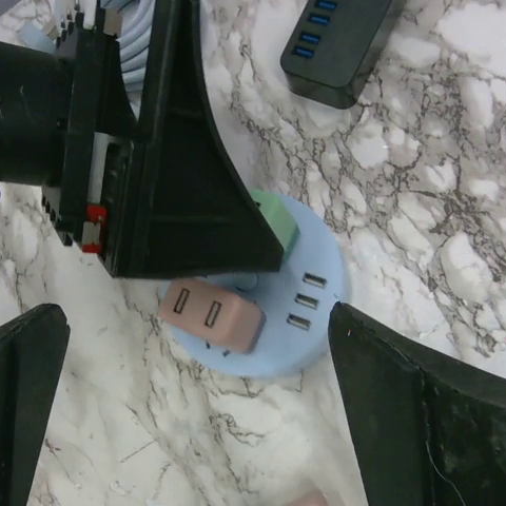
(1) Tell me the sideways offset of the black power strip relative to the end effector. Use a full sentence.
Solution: The sideways correction needed to align the end effector with the black power strip is 8.5 cm to the right.
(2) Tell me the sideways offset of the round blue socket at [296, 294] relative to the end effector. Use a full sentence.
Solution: The sideways correction needed to align the end effector with the round blue socket at [296, 294] is 5.2 cm to the right.
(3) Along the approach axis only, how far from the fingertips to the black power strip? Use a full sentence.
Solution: Looking down the gripper's axis, the fingertips are behind the black power strip by 19.7 cm.
